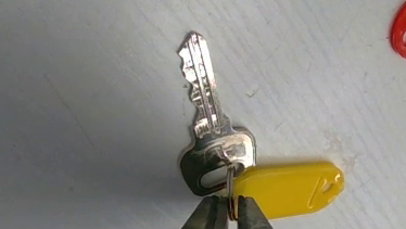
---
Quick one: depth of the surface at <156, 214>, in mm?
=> 153 millimetres
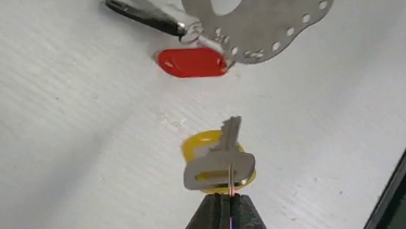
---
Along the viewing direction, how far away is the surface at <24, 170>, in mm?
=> 272 millimetres
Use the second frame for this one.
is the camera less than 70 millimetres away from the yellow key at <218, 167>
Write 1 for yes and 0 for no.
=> 0
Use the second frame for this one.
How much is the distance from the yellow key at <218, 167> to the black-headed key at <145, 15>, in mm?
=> 155 millimetres
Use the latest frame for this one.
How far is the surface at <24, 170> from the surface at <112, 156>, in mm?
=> 51 millimetres
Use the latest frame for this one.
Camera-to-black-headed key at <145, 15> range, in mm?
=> 295 millimetres
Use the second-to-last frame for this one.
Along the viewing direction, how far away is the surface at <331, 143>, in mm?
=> 166 millimetres
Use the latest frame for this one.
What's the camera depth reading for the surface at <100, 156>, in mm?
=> 290 millimetres
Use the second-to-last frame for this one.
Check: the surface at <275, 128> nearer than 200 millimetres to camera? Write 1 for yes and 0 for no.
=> 1
